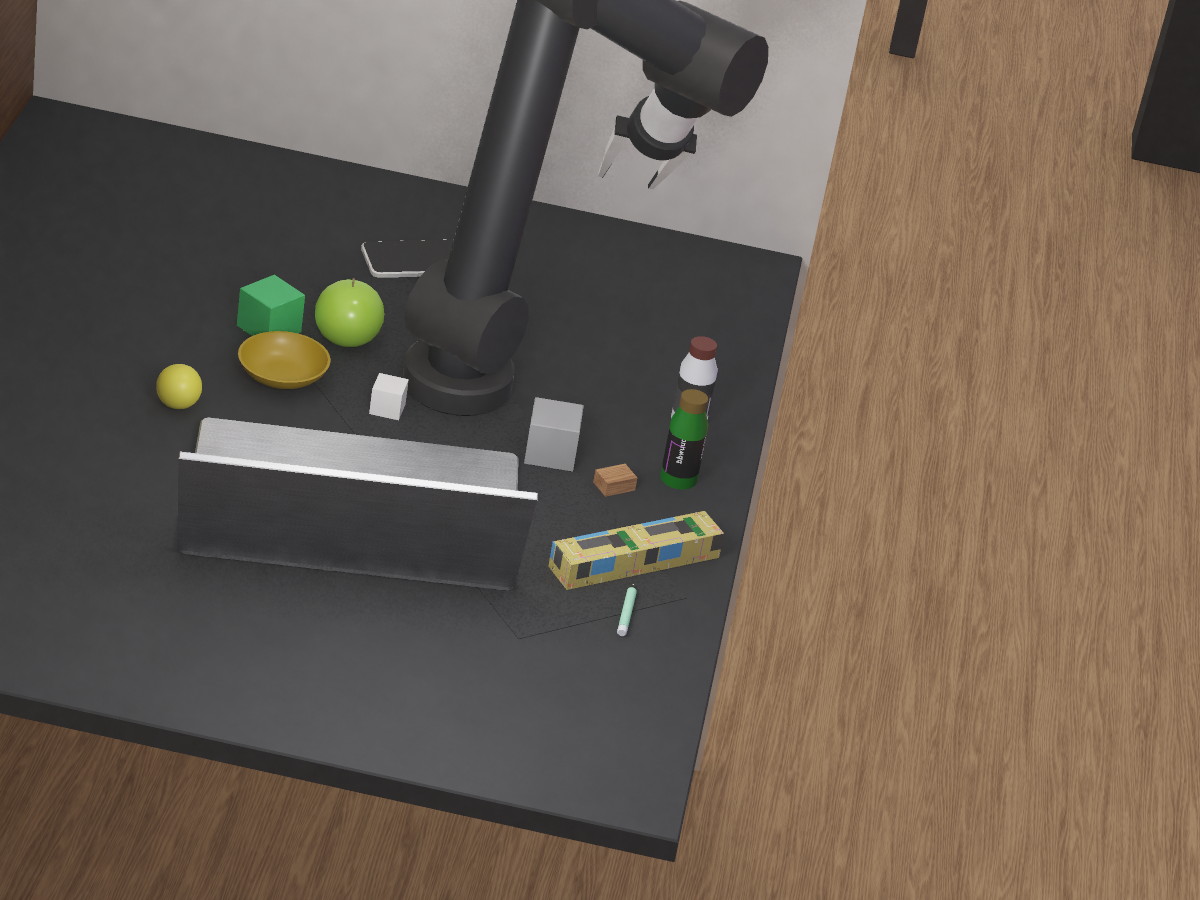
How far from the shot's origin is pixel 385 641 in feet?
10.181

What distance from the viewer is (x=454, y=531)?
10.105ft

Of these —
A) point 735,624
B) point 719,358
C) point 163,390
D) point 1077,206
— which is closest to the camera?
point 163,390

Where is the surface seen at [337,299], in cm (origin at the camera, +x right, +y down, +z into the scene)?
(-30.3, -17.4, 349.4)

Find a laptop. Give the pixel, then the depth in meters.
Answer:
[353, 504], 3.038 meters

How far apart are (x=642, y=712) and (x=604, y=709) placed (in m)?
0.039

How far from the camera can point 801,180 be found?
3.802m

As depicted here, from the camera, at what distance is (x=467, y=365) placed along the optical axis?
3.444 m

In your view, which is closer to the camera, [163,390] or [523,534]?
[523,534]

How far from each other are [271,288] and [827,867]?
1.256 meters

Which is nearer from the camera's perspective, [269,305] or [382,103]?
[269,305]

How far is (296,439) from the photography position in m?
3.350

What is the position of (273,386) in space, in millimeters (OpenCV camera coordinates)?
(-369, -72, 3424)

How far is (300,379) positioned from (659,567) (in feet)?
1.628

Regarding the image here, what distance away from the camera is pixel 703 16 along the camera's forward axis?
335.5 cm

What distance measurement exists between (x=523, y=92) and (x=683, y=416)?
0.398 m

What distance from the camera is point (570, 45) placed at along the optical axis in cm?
329.3

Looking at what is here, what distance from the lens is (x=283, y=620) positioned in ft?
10.194
